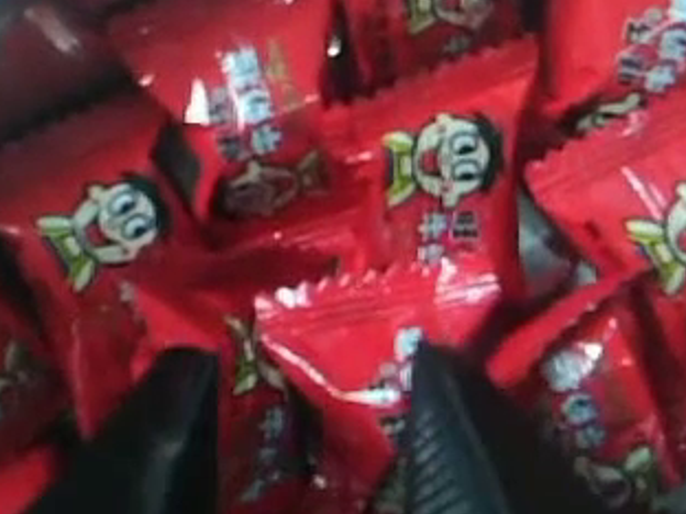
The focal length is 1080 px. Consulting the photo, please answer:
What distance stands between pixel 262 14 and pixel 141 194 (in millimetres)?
28

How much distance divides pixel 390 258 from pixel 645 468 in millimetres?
40

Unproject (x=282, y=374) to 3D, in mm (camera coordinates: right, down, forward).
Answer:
(-8, 15, 140)

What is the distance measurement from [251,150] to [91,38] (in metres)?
0.025

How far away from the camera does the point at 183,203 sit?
14.3 centimetres

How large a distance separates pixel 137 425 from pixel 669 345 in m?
0.072

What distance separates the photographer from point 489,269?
5.35 inches

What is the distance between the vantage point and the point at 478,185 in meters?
0.137

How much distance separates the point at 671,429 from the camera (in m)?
0.140

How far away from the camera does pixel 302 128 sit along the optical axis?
0.450 ft

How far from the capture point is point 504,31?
0.135 m

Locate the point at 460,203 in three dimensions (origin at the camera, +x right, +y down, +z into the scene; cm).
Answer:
(1.5, -0.7, 13.7)

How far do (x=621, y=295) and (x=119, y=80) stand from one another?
0.071 meters

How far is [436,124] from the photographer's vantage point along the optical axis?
0.136 meters

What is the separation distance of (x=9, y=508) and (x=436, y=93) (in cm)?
7.6

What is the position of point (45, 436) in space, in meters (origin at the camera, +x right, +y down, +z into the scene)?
(-0.039, 0.023, 0.145)

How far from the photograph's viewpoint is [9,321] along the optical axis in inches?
5.39

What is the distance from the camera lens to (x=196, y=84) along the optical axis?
13.6 centimetres
